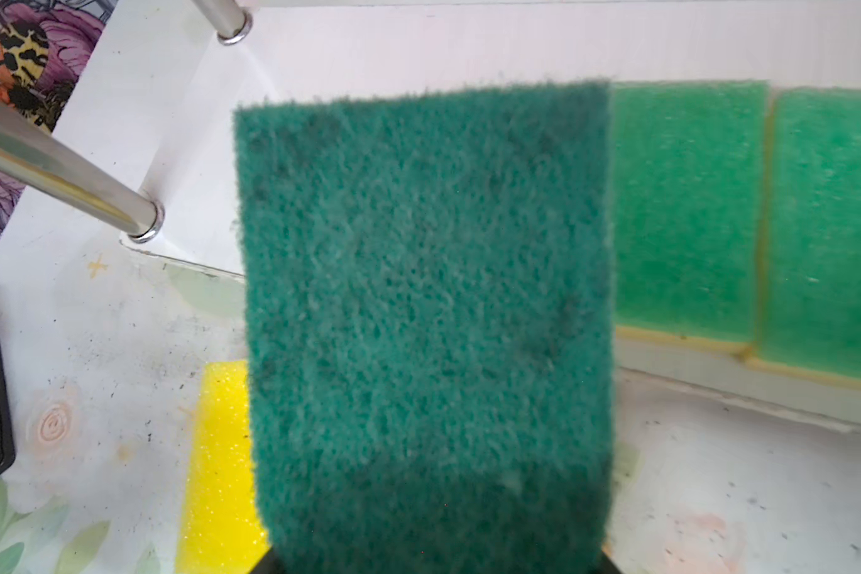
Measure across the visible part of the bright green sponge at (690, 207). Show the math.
True size ~ 11.3 cm
Edge pixels: (690, 83), (690, 337)
Size in the image = 337 - 83 = 254 px
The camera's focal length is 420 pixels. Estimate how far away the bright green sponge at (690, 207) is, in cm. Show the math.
Distance from the camera = focal length * true size / size in the image = 420 * 11.3 / 254 = 18.7 cm
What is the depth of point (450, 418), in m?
0.074
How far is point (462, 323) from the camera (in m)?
0.074
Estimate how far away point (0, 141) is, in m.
0.212
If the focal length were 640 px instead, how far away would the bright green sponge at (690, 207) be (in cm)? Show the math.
Distance from the camera = focal length * true size / size in the image = 640 * 11.3 / 254 = 28.5 cm
